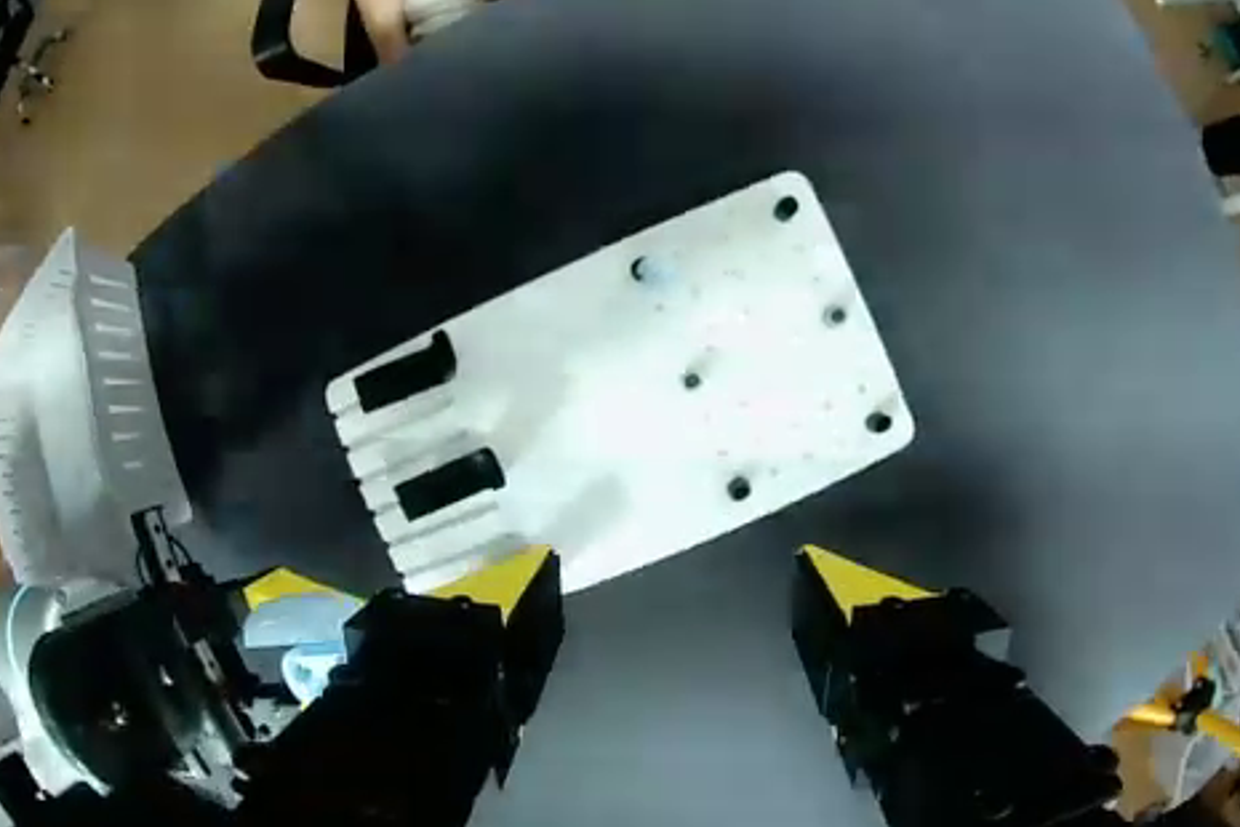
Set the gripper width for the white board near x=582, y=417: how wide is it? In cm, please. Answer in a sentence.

Side to side, the width of the white board near x=582, y=417 is about 15.9 centimetres.

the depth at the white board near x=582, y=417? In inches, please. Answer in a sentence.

The white board near x=582, y=417 is at a depth of 11.1 inches.

